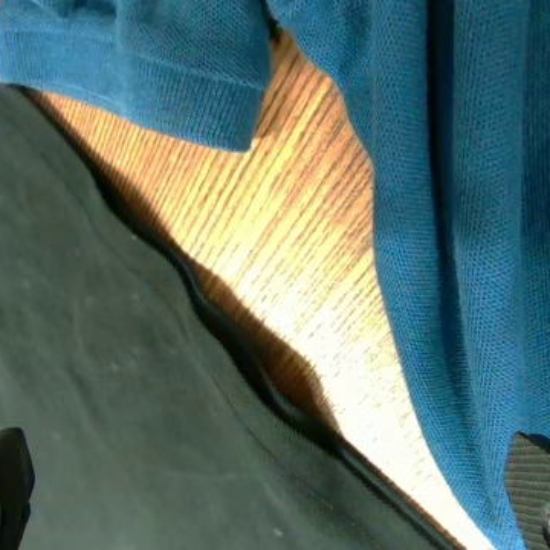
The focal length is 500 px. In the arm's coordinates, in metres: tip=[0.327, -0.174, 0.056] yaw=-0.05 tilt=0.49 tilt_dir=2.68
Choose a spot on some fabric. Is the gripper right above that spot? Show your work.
Fabric: pixel (37, 333)
Spot straight below the gripper: (376, 340)
Gap right in the image ≈ -0.162 m
Gap up in the image ≈ -0.026 m
Image right, in the arm's axes = (cos(yaw), sin(yaw)) = (cos(-0.05), sin(-0.05)) = (0.999, -0.050)
Image up, in the arm's axes = (-sin(yaw), cos(yaw)) = (0.050, 0.999)
Move = gap right · image right + gap up · image up = -0.162 · (0.999, -0.050) + (-0.026) · (0.050, 0.999) = (-0.163, -0.018) m
Goal = tip + move = (0.327, -0.174) + (-0.163, -0.018) = (0.164, -0.192) m
Length of the move = √((-0.163)² + (-0.018)²) = 0.164 m
Lined up (within 0.02 m)? 0.164 ≥ 0.02, so no
